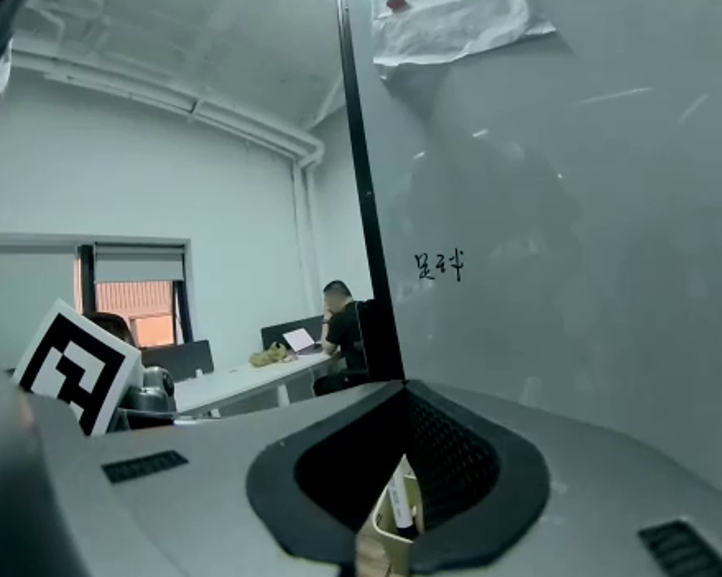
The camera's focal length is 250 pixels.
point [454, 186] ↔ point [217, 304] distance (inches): 88.8
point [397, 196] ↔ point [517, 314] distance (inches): 6.3
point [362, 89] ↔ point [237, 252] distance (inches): 88.9
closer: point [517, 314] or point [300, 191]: point [517, 314]
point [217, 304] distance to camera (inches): 79.9
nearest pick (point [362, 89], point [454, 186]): point [454, 186]
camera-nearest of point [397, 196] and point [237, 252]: point [397, 196]
